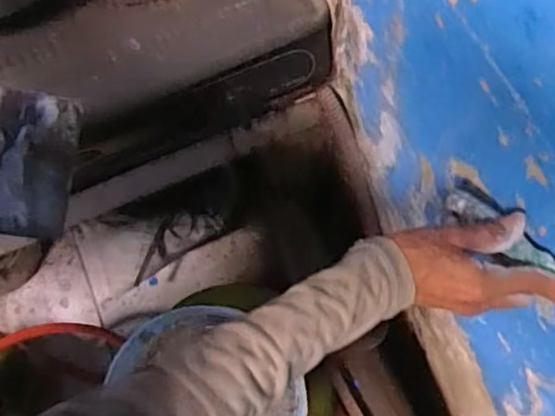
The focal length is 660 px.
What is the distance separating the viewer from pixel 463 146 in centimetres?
58.3

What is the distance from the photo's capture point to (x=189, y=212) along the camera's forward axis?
1369 mm

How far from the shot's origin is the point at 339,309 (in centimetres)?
45.3

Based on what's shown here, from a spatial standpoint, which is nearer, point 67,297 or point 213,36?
point 213,36

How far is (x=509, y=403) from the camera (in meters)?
0.73

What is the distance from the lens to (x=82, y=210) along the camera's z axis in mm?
922

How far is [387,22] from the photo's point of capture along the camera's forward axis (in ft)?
2.11

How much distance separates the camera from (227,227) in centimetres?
143.7

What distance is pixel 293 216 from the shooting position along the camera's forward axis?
1409mm

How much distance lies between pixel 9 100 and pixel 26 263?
972 mm

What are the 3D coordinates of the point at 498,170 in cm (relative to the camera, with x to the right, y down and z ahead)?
(18.3, -3.1, 53.3)

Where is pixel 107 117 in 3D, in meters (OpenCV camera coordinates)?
(-0.188, -0.100, 0.741)

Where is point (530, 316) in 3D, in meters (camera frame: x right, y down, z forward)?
(0.233, 0.100, 0.594)

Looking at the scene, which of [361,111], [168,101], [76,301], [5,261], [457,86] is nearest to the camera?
[457,86]

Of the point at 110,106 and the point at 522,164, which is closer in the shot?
the point at 522,164

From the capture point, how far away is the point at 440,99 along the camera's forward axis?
0.59 m

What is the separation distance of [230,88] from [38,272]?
840 millimetres

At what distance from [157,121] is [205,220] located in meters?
0.59

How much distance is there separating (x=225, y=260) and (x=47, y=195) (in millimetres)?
895

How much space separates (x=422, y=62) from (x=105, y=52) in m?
0.36

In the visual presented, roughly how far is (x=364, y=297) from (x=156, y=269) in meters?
1.02

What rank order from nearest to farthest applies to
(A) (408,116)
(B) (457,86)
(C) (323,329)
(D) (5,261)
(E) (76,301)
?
(C) (323,329), (B) (457,86), (A) (408,116), (D) (5,261), (E) (76,301)
